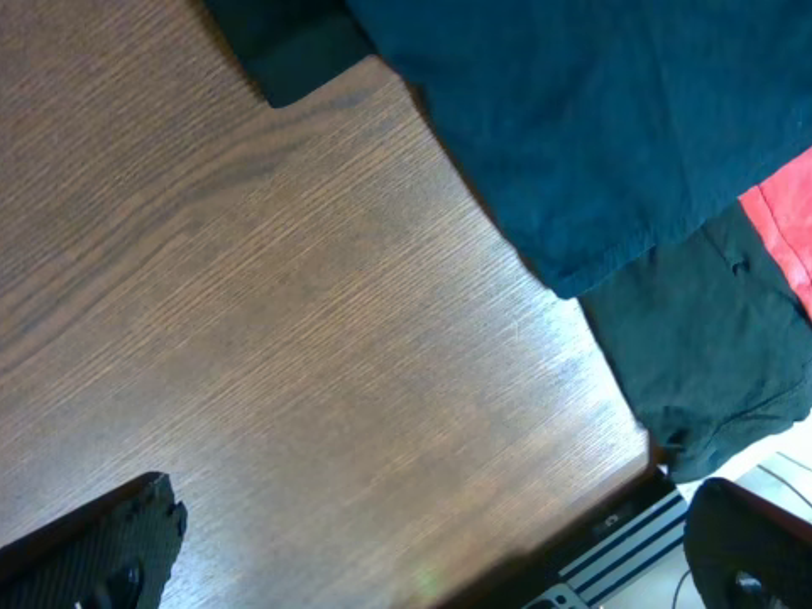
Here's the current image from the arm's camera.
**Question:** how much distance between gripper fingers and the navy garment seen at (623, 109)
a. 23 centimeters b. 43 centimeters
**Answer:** a. 23 centimeters

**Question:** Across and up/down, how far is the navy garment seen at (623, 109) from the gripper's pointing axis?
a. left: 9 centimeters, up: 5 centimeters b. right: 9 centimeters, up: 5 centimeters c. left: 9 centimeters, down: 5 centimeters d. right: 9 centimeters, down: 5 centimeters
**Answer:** b. right: 9 centimeters, up: 5 centimeters

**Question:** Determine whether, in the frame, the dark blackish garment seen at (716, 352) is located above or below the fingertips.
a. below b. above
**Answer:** b. above

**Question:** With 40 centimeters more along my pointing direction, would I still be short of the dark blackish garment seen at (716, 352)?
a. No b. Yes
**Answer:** a. No

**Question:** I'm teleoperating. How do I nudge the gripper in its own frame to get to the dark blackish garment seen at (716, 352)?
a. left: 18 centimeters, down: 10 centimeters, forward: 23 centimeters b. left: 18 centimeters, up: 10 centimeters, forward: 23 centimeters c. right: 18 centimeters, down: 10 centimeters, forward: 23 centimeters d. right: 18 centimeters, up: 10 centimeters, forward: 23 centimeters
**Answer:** c. right: 18 centimeters, down: 10 centimeters, forward: 23 centimeters

